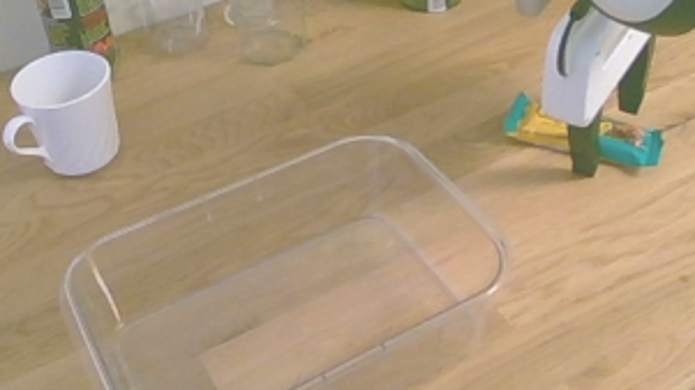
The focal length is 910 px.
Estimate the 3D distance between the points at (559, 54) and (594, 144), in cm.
13.2
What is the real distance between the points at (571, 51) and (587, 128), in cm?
10.7
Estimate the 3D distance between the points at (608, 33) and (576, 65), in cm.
3.2
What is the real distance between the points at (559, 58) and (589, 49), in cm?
2.1
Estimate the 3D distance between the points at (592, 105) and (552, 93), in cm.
2.9
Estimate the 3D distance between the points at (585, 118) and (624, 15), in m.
0.153
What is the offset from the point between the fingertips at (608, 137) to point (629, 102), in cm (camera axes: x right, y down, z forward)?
2.3, -2.9, 1.6
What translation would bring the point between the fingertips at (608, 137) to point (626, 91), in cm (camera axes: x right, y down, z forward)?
1.9, -3.9, 1.0
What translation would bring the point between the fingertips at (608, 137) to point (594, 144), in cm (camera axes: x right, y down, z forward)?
-3.1, 0.3, -6.4
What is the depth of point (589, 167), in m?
0.737
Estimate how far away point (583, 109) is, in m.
0.632
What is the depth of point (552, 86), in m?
0.636
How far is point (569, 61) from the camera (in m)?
0.616
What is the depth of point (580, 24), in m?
0.613
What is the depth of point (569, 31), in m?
0.602
